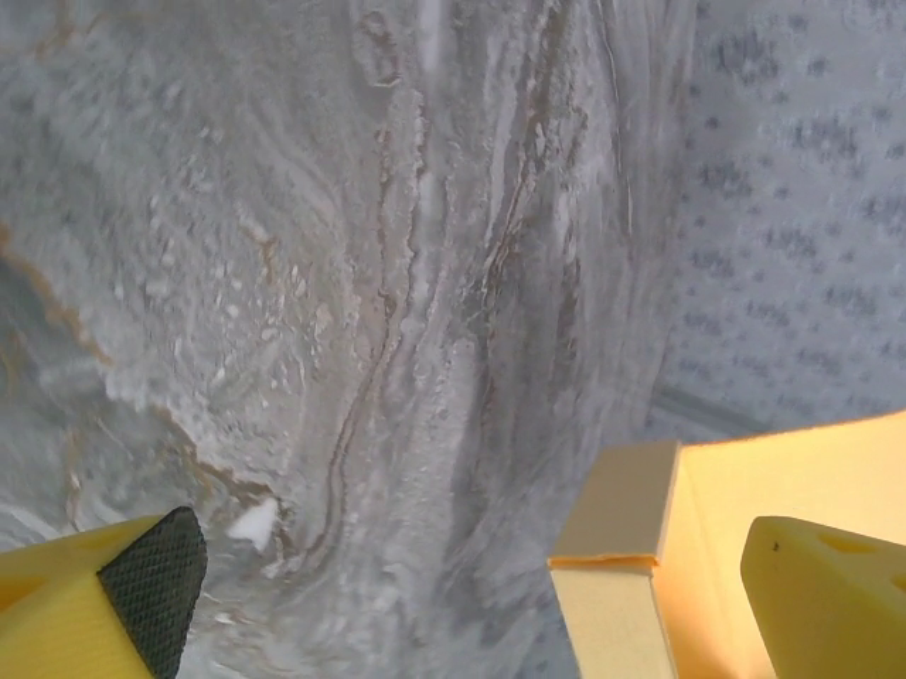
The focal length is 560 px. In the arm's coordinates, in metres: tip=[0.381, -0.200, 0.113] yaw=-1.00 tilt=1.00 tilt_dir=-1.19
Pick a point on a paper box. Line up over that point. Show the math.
Paper box: pixel (646, 555)
Where the gripper would land: (142, 361)
Gap right in the picture: about 0.079 m
Gap up in the picture: about -0.084 m
Picture right, in the arm's axes = (cos(yaw), sin(yaw)) = (cos(-1.00), sin(-1.00)) = (0.540, -0.841)
Picture up, in the arm's axes = (-sin(yaw), cos(yaw)) = (0.841, 0.540)
Move = gap right * picture right + gap up * picture up = 0.079 * (0.540, -0.841) + (-0.084) * (0.841, 0.540) = (-0.028, -0.112) m
Goal = tip + move = (0.381, -0.200) + (-0.028, -0.112) = (0.353, -0.312) m
Length of the move = sqrt((-0.028)^2 + (-0.112)^2) = 0.115 m
Lined up before the move (within 0.02 m)? 0.115 >= 0.02, so no
